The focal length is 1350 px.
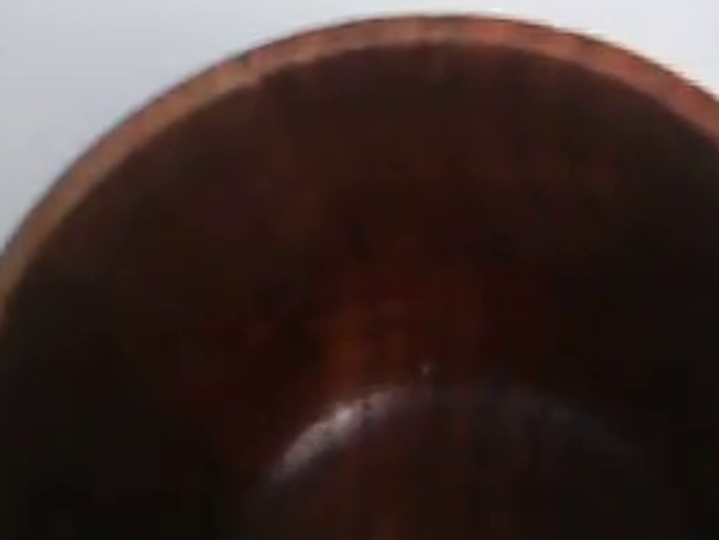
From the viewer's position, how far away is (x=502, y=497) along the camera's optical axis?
14.5cm

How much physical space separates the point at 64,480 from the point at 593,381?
5.5 centimetres

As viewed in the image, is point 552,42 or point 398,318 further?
point 398,318

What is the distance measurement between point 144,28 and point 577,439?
118 mm

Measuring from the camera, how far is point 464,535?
0.144 meters

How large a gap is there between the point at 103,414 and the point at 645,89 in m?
0.054

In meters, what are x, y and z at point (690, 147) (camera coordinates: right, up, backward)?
(0.026, 0.010, -0.106)

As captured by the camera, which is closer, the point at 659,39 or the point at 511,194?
the point at 511,194

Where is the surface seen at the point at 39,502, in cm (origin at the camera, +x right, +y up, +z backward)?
(-2.5, -1.8, -11.0)

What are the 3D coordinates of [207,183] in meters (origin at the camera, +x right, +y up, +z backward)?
(-0.013, 0.008, -0.118)

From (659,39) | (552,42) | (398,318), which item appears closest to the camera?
(552,42)

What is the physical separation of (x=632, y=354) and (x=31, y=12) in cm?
14.1

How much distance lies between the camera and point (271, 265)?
12.9cm

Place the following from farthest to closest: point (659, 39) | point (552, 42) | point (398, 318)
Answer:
point (659, 39) > point (398, 318) > point (552, 42)

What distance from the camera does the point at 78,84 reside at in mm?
224

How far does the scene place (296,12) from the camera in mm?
225

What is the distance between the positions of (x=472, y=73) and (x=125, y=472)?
4.7cm

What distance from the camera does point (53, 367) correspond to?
0.365ft

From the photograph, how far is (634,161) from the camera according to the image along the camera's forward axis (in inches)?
4.42

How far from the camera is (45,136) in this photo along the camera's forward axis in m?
0.220

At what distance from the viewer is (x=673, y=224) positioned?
0.114m

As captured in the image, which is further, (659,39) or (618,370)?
(659,39)

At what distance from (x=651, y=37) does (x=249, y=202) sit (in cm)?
11.1
